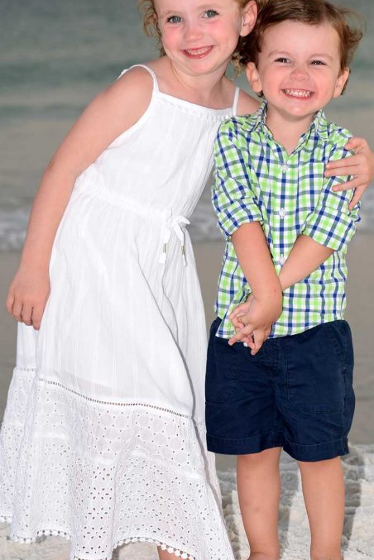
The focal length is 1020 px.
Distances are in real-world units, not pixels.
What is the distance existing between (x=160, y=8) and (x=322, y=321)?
798 mm

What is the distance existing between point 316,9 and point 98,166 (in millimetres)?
607

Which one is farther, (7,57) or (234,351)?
(7,57)

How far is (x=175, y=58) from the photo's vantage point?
2318 mm

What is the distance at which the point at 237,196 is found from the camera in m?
2.24

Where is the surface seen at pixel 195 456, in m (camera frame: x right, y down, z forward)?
(0.02, 0.41, 2.35)

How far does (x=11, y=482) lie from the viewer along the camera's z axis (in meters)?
2.52

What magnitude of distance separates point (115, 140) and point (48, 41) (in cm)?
1472

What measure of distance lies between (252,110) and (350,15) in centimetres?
38

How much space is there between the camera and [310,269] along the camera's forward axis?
2256mm

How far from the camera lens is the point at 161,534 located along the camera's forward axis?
2349mm

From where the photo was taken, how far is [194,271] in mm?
2530

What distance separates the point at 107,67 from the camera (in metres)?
14.8

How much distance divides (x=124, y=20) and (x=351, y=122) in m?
8.84

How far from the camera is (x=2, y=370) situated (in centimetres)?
418

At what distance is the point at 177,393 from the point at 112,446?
0.19m

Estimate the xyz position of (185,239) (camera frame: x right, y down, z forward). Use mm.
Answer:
(-3, -98, 2459)

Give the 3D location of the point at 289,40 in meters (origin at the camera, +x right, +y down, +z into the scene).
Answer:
(0.22, -0.53, 2.24)

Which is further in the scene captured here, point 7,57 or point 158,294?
point 7,57

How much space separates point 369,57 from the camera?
51.8 feet

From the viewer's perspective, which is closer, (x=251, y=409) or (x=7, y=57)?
(x=251, y=409)
